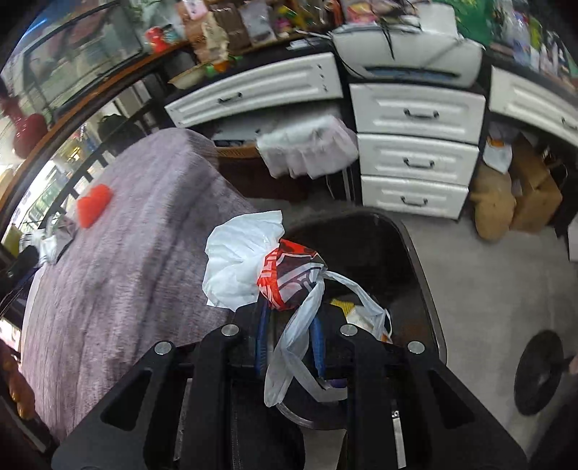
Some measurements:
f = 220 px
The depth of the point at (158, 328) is 14.5cm.
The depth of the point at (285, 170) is 86.2cm.
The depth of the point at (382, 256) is 37.6cm.
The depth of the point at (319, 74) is 52.5cm.
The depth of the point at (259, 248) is 12.3cm.
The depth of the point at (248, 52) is 67.7cm.
